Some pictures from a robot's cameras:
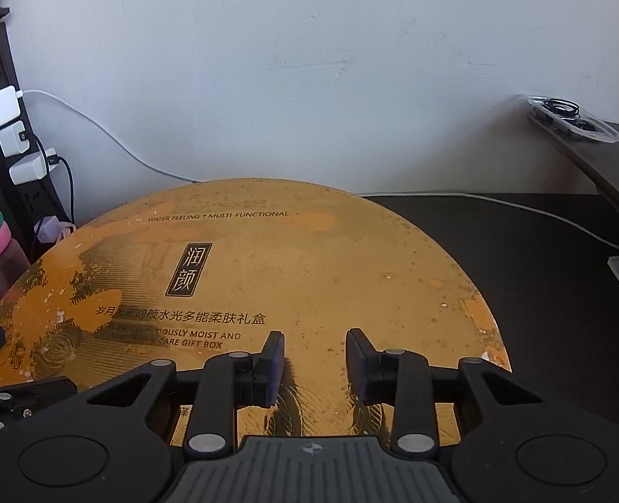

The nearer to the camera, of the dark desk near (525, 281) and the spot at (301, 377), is the spot at (301, 377).
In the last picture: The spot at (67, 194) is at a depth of 501 millimetres.
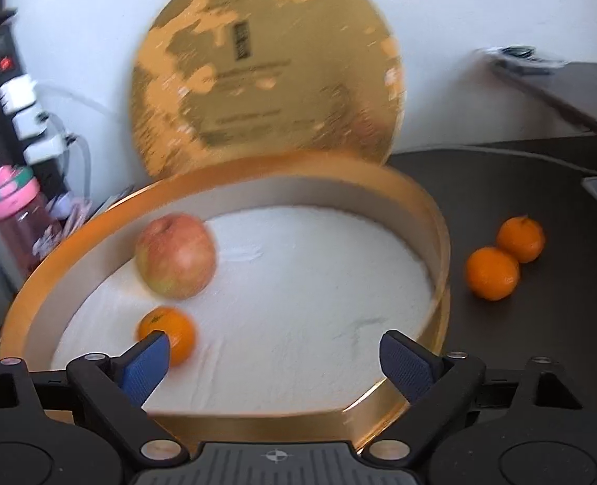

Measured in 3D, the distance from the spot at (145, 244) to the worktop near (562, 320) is 356 millimetres.
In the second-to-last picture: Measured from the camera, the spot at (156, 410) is 69 millimetres away.
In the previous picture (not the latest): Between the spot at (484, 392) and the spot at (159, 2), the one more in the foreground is the spot at (484, 392).
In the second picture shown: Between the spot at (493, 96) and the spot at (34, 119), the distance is 694 millimetres.
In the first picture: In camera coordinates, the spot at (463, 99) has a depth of 390 millimetres.
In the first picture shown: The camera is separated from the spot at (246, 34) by 362 millimetres.
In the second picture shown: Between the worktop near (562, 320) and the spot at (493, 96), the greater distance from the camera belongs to the spot at (493, 96).
